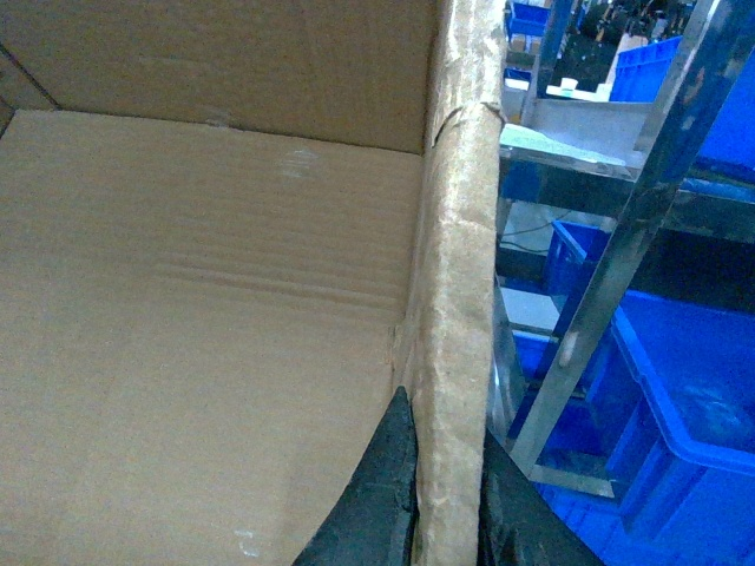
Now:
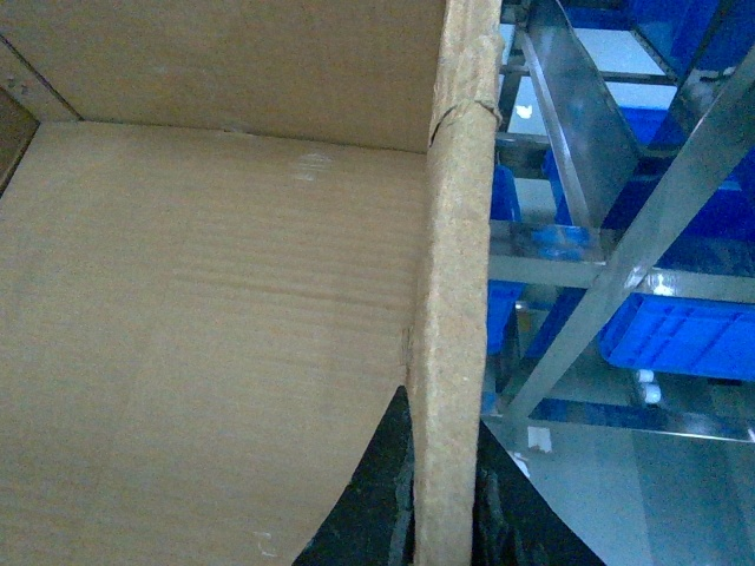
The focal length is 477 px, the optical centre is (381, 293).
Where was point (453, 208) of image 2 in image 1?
moved
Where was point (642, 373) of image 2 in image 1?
hidden
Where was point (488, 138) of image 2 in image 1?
on the gripper
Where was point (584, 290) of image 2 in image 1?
hidden
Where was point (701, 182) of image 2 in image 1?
[540, 407]
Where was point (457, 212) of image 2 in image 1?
moved
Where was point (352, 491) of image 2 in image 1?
on the gripper
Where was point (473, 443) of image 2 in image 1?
on the gripper
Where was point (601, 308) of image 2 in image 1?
hidden
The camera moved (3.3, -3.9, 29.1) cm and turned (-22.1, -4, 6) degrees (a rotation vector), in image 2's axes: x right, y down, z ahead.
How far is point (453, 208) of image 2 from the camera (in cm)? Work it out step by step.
Match in image 1: it moved, so can't triangulate
Depth by eye ≈ 7.8 cm
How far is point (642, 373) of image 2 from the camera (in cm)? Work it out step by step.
Match in image 1: hidden, so can't triangulate
Depth by eye ≈ 86.2 cm
